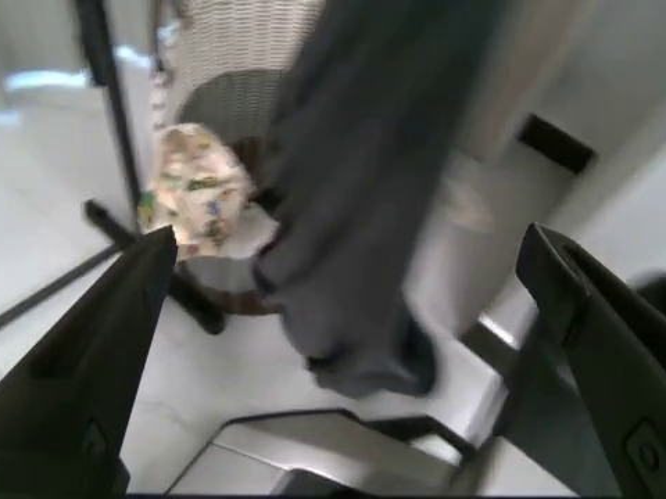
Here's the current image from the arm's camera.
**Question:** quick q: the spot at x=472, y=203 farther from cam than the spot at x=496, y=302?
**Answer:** Yep

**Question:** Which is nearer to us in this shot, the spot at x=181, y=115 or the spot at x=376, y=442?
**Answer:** spot at x=376, y=442

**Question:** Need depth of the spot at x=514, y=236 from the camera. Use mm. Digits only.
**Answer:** 1180

